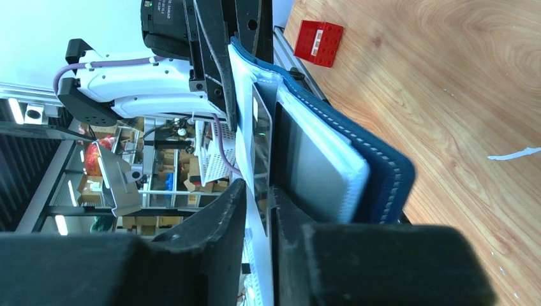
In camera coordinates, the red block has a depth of seventeen inches.
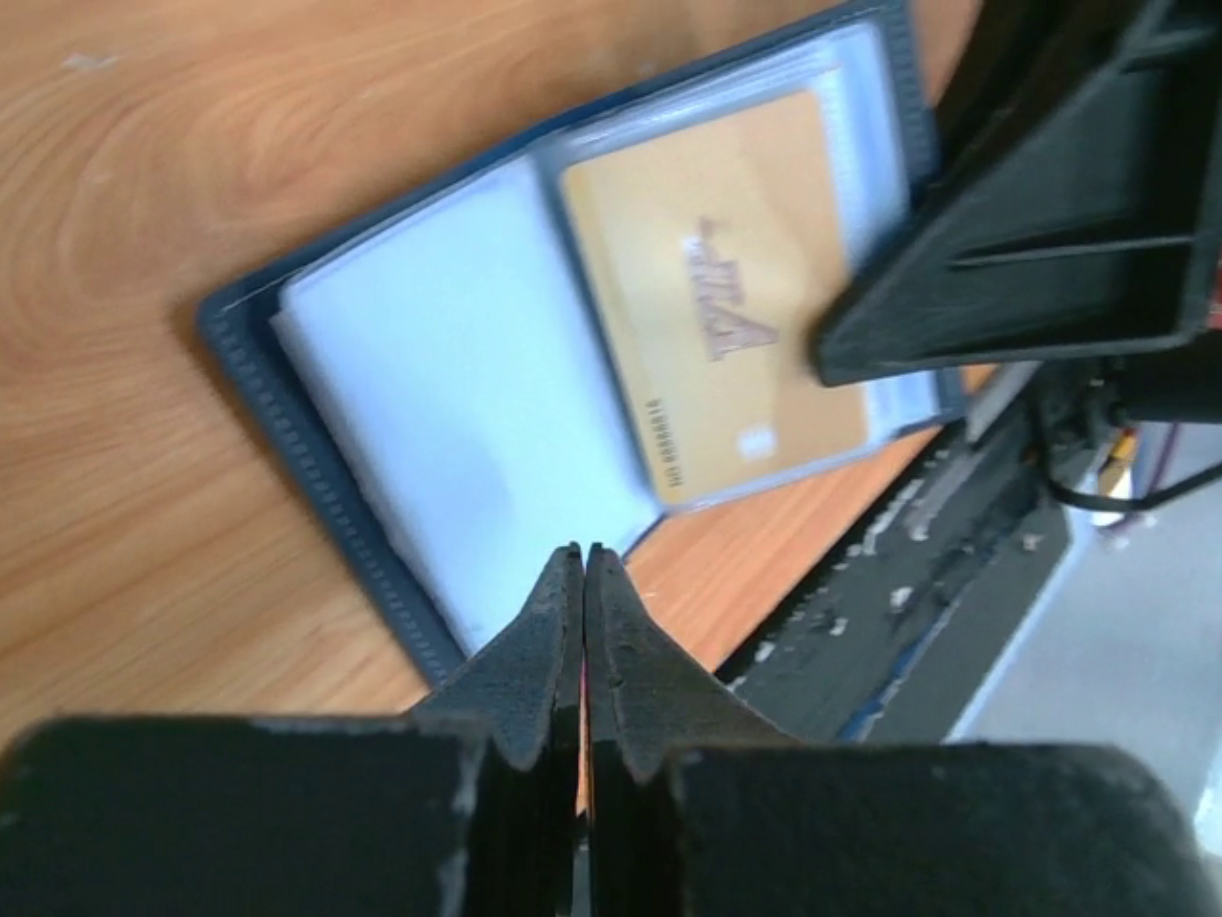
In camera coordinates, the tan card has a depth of seven inches.
